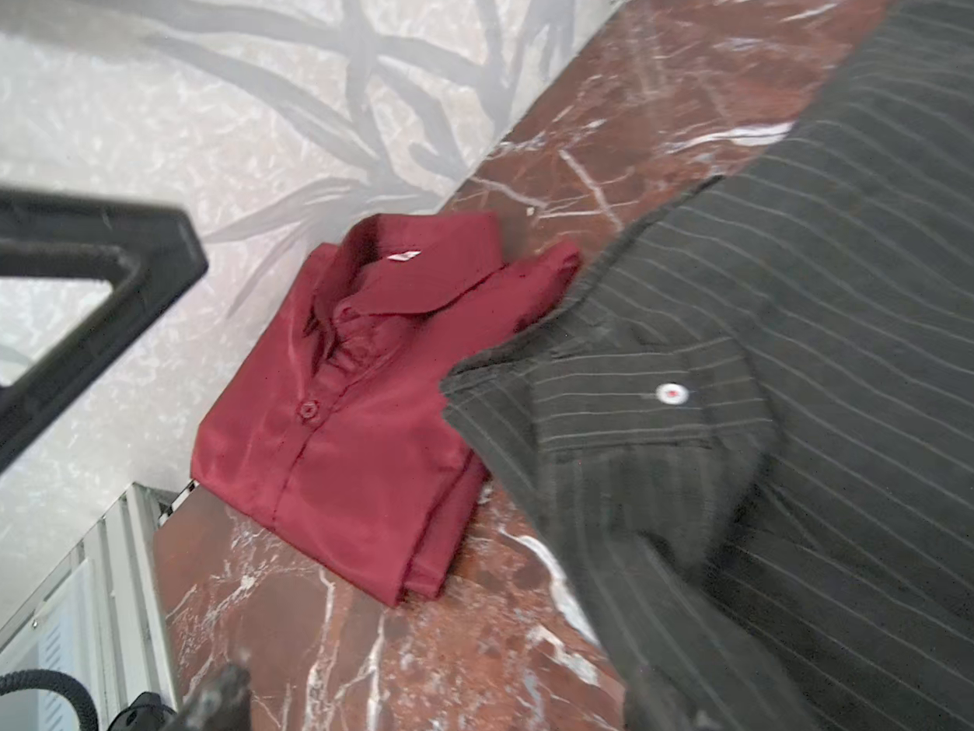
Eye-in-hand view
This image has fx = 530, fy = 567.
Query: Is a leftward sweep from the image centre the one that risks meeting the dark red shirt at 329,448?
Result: yes
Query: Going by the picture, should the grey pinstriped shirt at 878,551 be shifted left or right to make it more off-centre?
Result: right
